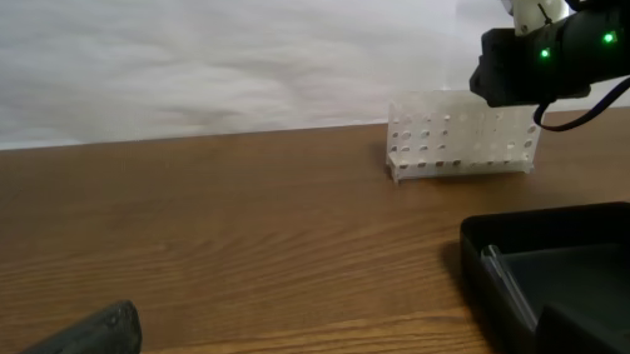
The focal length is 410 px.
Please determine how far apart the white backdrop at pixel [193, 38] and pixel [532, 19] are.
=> 41.9 cm
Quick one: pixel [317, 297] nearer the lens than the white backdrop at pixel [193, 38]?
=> yes
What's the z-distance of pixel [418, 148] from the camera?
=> 47.5 cm
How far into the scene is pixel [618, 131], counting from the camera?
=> 60.0 cm
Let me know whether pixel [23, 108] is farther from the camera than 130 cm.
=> no
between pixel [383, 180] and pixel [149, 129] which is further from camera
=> pixel [149, 129]
